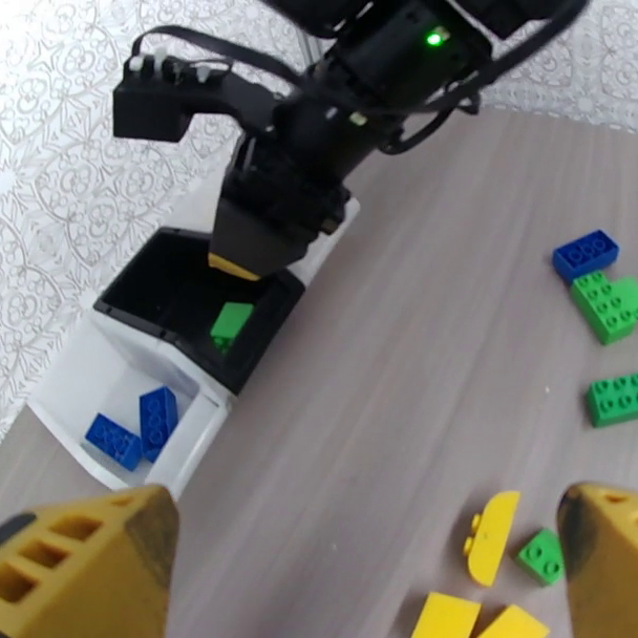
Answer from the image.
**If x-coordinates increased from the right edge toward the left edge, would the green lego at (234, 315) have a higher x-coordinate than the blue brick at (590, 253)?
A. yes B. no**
A

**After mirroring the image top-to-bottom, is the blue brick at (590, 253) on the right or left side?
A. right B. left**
A

